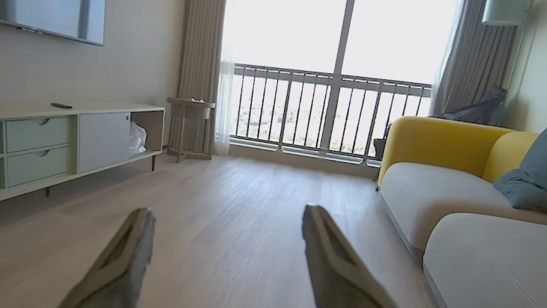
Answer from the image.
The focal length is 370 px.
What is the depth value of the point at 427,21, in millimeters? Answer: 3464 mm
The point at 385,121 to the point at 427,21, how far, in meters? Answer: 0.940 m
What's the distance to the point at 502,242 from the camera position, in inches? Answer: 47.9 in
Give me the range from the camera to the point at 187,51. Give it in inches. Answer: 142.9 in
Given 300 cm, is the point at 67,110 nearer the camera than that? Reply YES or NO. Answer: YES
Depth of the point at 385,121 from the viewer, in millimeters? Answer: 3694 mm
